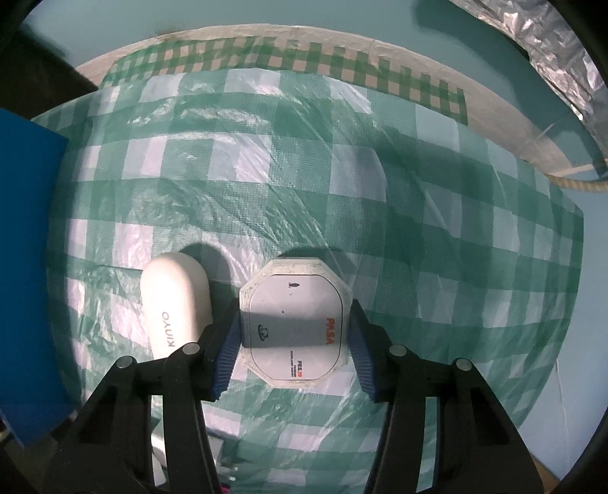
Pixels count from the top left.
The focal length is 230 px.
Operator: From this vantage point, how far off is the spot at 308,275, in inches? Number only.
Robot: 4.0
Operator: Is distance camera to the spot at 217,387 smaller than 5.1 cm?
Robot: no
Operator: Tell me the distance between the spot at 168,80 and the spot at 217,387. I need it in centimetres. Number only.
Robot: 18.9
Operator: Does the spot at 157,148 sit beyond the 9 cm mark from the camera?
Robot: yes
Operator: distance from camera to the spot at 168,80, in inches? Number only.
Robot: 4.8
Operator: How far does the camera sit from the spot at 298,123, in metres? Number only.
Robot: 0.123
